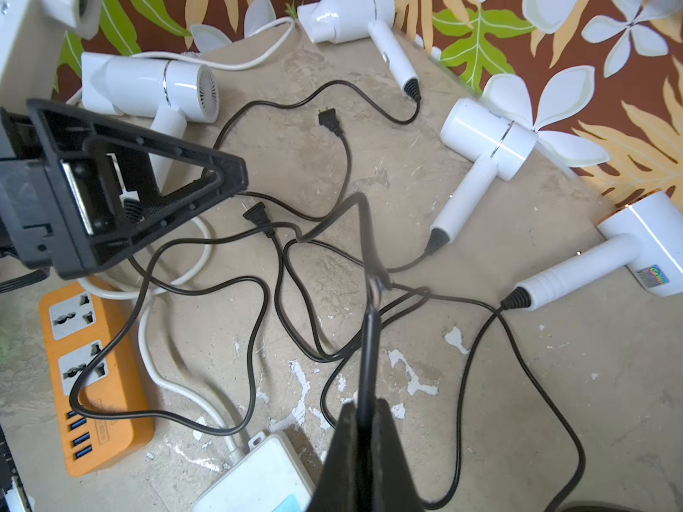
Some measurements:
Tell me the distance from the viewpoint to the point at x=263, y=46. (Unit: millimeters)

501

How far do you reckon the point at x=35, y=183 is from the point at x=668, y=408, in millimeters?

557

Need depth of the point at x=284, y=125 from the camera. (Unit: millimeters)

433

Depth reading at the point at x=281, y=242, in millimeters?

358

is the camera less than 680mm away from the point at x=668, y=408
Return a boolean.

True

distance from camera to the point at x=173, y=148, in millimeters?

143

